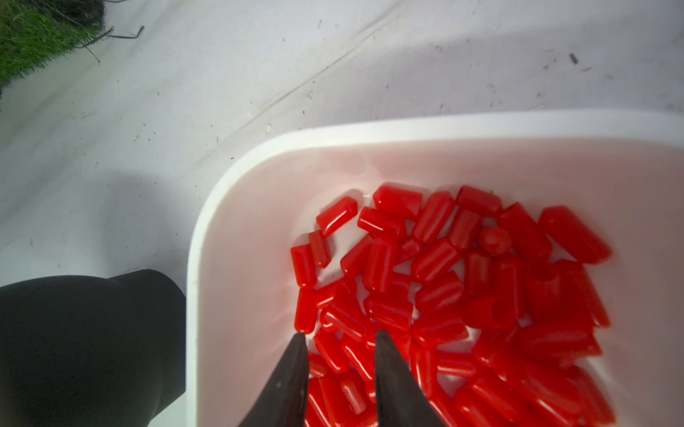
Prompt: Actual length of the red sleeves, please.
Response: 2.3 cm.

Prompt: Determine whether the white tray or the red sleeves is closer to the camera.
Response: The white tray.

